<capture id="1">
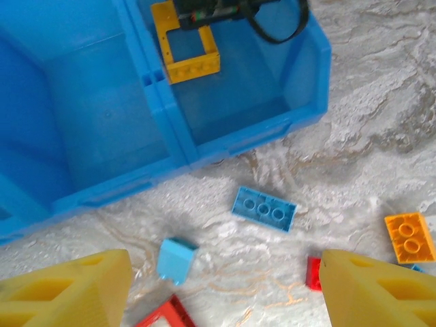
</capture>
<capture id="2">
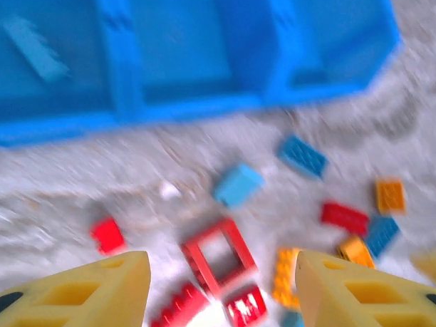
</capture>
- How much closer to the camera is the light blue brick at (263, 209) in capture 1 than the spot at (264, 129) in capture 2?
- 0.083 m
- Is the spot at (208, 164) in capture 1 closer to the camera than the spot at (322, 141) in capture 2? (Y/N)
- Y
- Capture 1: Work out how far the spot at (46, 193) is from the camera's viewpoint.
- 0.258 m
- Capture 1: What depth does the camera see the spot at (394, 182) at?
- 0.308 m
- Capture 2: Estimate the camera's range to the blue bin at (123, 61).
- 0.208 m
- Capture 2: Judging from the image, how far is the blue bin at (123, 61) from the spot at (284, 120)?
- 0.238 m
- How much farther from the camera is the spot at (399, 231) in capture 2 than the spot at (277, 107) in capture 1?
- 0.067 m
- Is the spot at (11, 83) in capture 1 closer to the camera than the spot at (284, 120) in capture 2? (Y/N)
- Y
